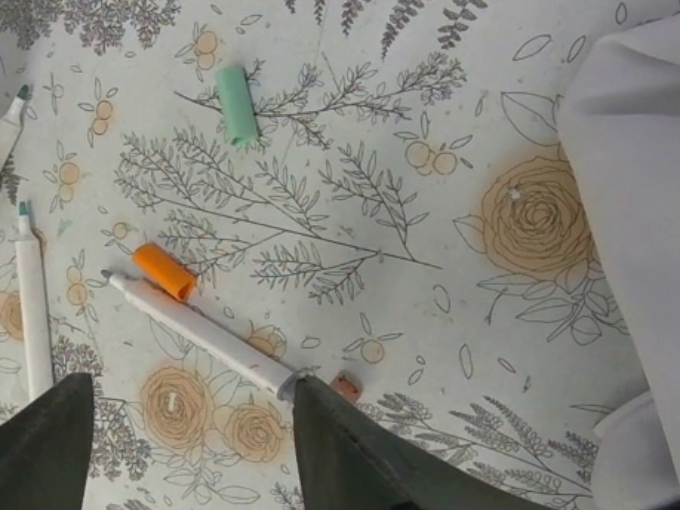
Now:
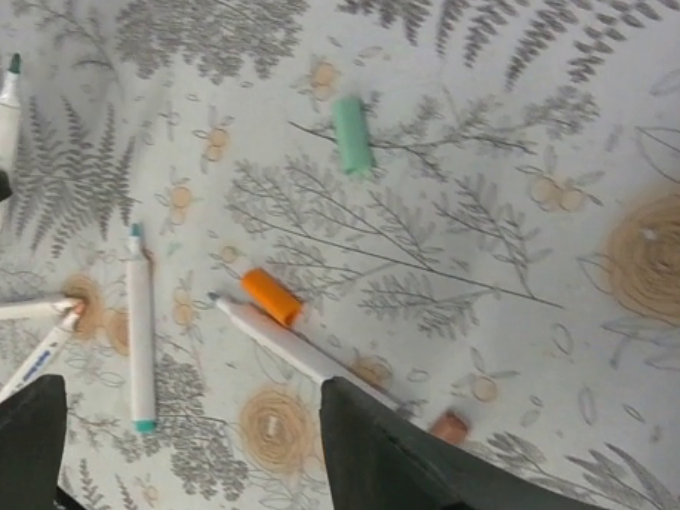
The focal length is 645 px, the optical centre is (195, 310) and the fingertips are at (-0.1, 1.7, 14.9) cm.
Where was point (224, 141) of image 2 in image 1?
[110, 114]
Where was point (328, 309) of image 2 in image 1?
[221, 280]
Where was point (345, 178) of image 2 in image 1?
[232, 148]
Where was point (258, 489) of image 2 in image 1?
[161, 467]
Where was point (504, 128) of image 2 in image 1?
[381, 94]
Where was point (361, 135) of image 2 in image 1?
[246, 105]
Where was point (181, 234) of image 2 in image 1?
[71, 212]
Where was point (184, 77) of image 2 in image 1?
[66, 48]
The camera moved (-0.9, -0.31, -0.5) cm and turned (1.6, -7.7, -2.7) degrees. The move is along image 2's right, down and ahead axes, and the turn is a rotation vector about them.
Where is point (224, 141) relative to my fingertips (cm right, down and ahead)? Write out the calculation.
Match in image 1: (110, 114)
Lens distortion: small
With the camera's turn undone = (110, 114) rotated by (-1.6, 7.7, 2.7) degrees = (206, 133)
Disparity in x = 206 − 224 = -18 px
Pixels from centre = 206 − 195 = 11 px
Depth = (focal length × move right − pixels from centre × move ahead) / disparity = (645 × (-0.9) − 11 × (-0.5)) / (-18) = (-580.5 − (-5.5)) / (-18) = -575 / (-18) = 31.9 cm
Right of the camera = (x − centre x) × depth / focal length = (224 − 195) × 31.9 / 645 = 1.4 cm
Down from the camera = (y − centre y) × depth / focal length = (141 − 310) × 31.9 / 645 = -8.4 cm
Offset = (right, down, depth) − fingertips = (1.4, -8.4, 31.9) − (-0.1, 1.7, 14.9) = (1.5, -10.1, 17.0) cm
Between the fingers? no
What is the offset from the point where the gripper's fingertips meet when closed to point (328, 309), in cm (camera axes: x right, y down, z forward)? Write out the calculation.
Match in image 1: (221, 280)
Lens distortion: small
With the camera's turn undone = (221, 280) rotated by (-1.6, 7.7, 2.7) degrees = (310, 301)
Disparity in x = 310 − 328 = -18 px
Pixels from centre = 310 − 195 = 115 px
Depth = (focal length × move right − pixels from centre × move ahead) / disparity = (645 × (-0.9) − 115 × (-0.5)) / (-18) = (-580.5 − (-57.5)) / (-18) = -523 / (-18) = 29.1 cm
Right of the camera = (x − centre x) × depth / focal length = (328 − 195) × 29.1 / 645 = 6.0 cm
Down from the camera = (y − centre y) × depth / focal length = (309 − 310) × 29.1 / 645 = 0.0 cm
Offset = (right, down, depth) − fingertips = (6.0, 0.0, 29.1) − (-0.1, 1.7, 14.9) = (6.1, -1.7, 14.2) cm
Between the fingers? no
